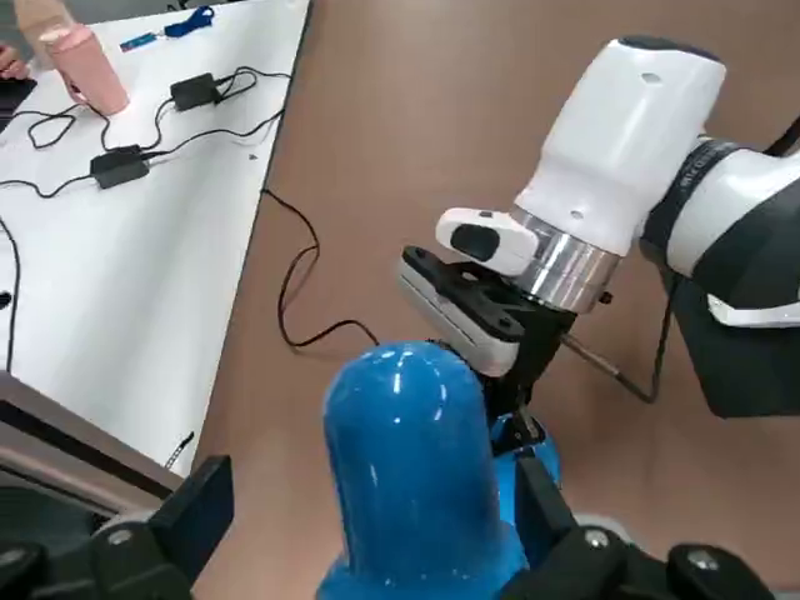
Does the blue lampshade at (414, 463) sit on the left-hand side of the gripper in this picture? no
